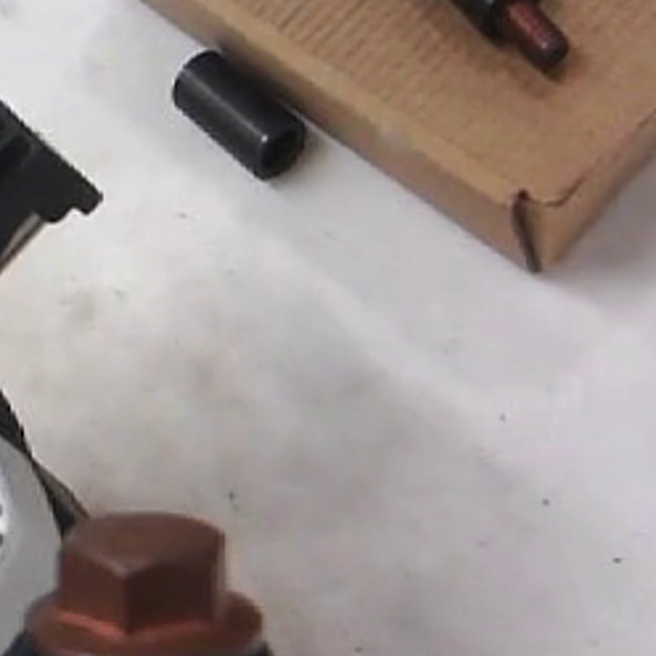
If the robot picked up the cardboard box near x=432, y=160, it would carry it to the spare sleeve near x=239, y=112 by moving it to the left in the frame.
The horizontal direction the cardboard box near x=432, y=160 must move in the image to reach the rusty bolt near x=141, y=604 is left.
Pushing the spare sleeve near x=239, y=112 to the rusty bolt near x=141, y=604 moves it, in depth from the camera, closer
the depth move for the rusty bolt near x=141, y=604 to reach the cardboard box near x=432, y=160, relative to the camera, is farther
